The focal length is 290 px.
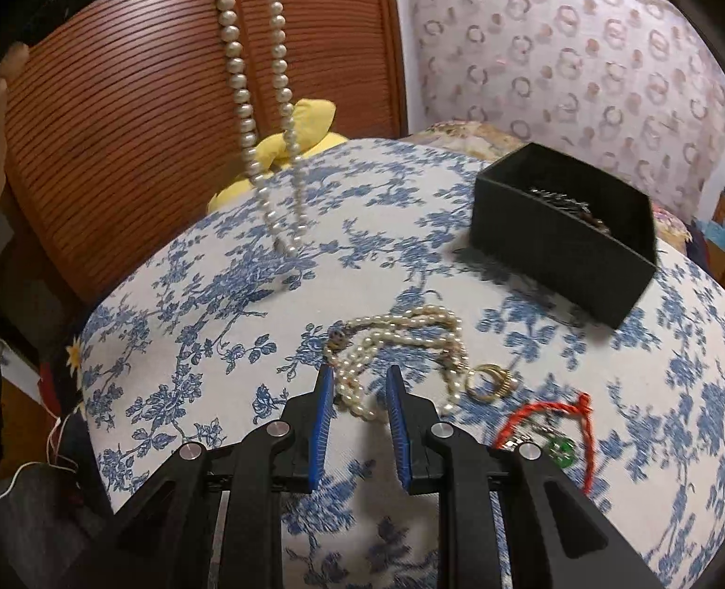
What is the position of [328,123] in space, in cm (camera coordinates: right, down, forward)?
(-8.0, -40.6, 59.5)

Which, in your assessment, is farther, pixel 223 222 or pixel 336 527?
pixel 223 222

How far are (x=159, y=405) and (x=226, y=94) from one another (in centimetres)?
84.0

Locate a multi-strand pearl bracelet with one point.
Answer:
(400, 339)

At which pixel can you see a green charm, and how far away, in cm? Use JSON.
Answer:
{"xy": [563, 452], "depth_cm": 9.5}

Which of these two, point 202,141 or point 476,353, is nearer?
point 476,353

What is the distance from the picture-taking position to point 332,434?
0.406 feet

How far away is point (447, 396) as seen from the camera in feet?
0.424

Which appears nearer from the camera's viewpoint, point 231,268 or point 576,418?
point 576,418

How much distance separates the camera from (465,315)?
161 millimetres

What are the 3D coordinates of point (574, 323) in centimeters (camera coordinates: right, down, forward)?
(13.2, 1.7, 14.4)

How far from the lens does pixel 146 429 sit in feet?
0.419

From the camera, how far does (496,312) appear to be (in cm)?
15.9

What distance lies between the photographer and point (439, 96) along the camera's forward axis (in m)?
1.758

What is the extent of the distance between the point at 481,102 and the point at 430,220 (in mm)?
2036

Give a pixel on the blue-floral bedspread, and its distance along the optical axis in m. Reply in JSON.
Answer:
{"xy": [174, 315], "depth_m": 0.192}

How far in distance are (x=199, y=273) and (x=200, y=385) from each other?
0.377ft

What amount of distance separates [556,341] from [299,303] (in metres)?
0.160

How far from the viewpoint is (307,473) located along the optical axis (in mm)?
61

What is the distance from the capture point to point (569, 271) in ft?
0.476
